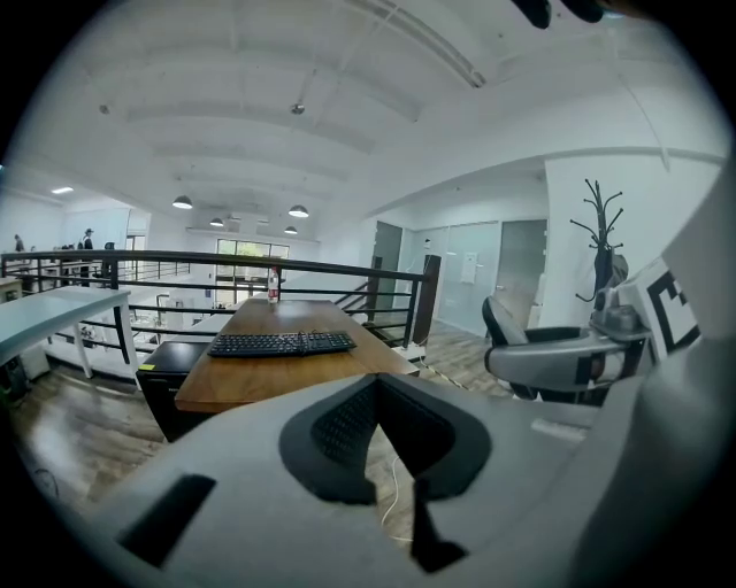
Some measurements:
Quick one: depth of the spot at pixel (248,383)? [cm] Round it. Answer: 31
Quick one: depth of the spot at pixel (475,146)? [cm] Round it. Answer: 135
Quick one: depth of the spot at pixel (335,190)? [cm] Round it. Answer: 475
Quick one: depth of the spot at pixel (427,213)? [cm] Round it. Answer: 425
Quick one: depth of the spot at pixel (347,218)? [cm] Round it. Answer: 400
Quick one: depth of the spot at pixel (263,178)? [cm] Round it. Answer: 390
